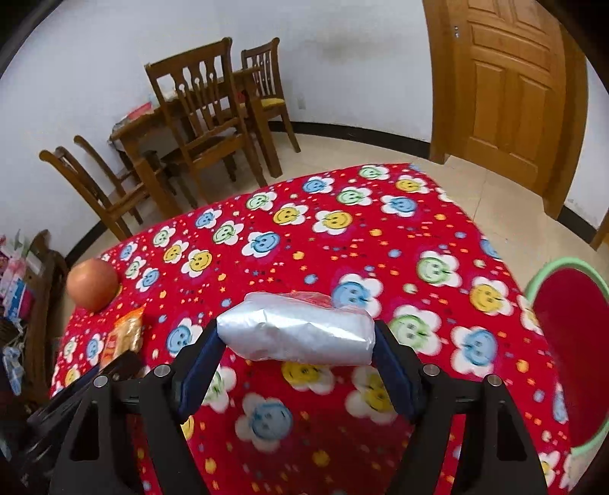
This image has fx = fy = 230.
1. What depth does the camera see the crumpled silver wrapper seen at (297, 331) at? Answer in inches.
Close to 3.7 in.
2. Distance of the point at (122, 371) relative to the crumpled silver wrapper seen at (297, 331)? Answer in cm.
Roughly 14.7 cm in a straight line.
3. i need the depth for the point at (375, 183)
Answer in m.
The camera is 0.257 m from the point at (375, 183).
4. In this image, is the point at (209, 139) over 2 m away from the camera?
no
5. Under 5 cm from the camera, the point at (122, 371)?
no
